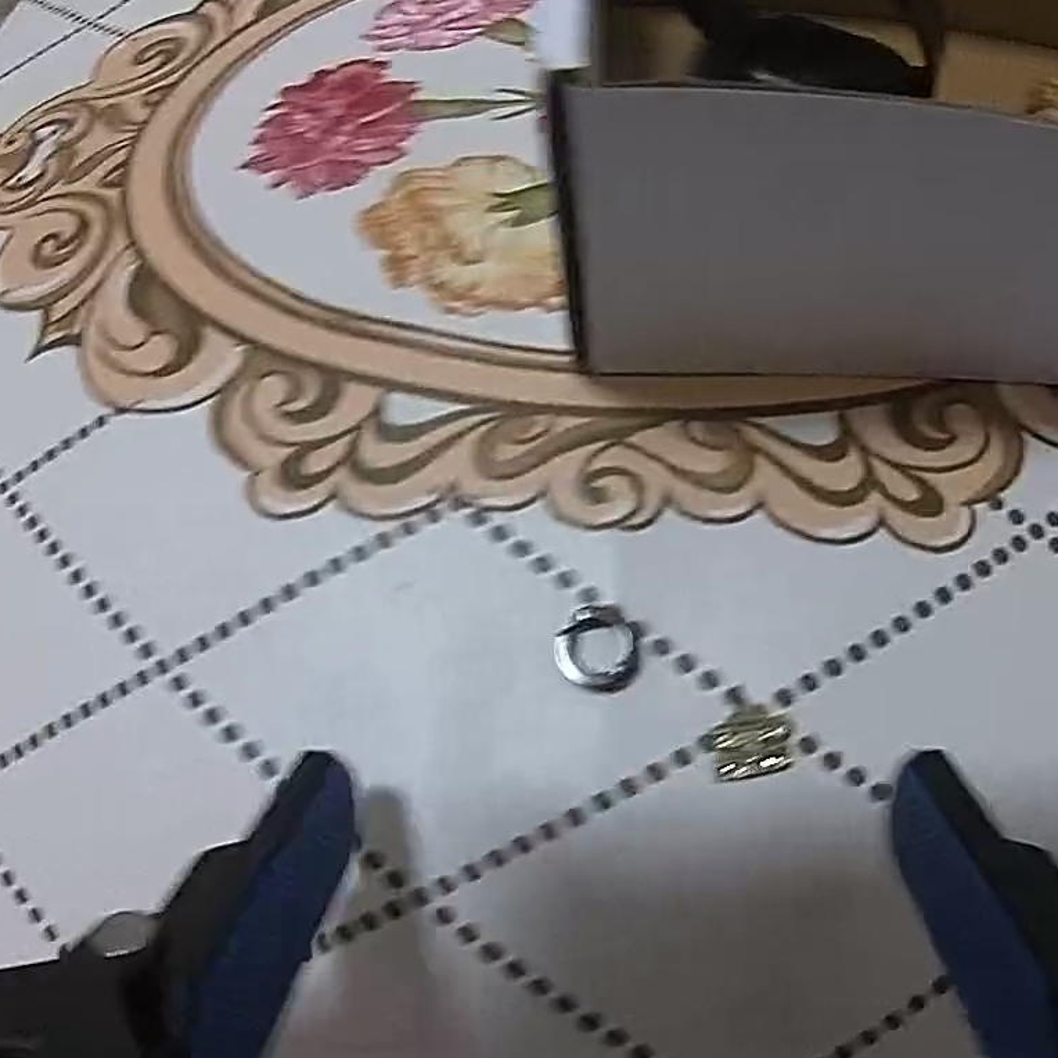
The small silver charm at (594, 618) — depth? Measure in centimetres. Answer in JSON.
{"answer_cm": 14}
Let me know whether the small silver charm at (594, 618) exceeds 3 cm in width. Answer in JSON.
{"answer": false}
What is the Euclidean distance between the cardboard box at (733, 225) and the small silver charm at (594, 618)? Measure in centimetres. Answer in JSON.
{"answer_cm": 7}
